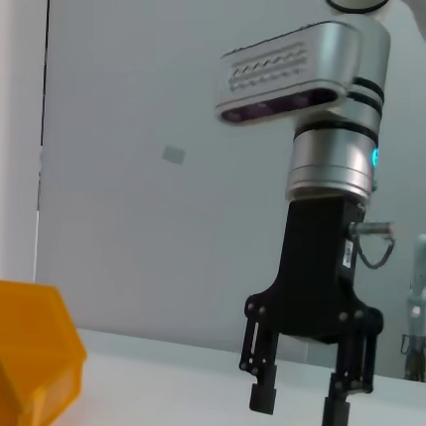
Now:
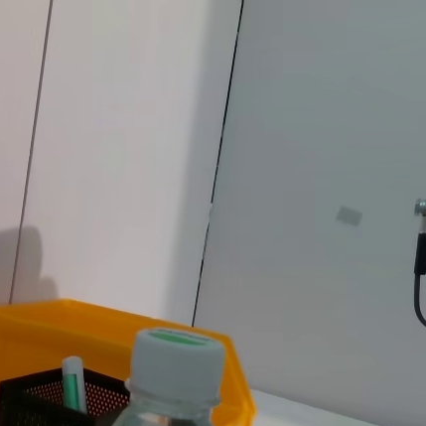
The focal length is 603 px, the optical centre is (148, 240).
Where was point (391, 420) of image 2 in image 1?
[223, 340]
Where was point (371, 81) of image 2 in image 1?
[183, 19]
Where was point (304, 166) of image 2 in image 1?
[128, 106]
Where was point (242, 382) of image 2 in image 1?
[72, 329]
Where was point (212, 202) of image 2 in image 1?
[42, 144]
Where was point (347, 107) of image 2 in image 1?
[163, 45]
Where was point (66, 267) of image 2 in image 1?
out of view
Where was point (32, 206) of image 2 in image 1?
out of view
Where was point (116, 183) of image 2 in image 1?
out of view
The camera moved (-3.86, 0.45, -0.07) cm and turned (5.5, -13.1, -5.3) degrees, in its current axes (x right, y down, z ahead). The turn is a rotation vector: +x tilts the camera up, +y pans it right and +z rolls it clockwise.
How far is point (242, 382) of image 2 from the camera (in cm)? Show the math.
Match in image 1: (72, 329)
Lens distortion: small
Corrected for the turn = (72, 329) rotated by (-5.5, 13.1, 5.3) degrees = (200, 388)
Shift in x = 200 − 242 = -42 px
Pixels from centre = 200 − 148 = 52 px
Depth = (focal length × move right − pixels from centre × move ahead) / shift = (603 × (-3.86) − 52 × (-0.07)) / (-42) = (-2327.58 − (-3.64)) / (-42) = -2323.94 / (-42) = 55.3 cm
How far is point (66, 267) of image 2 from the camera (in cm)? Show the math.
Match in image 1: out of view, so can't triangulate
Estimated depth ≈ 63.3 cm
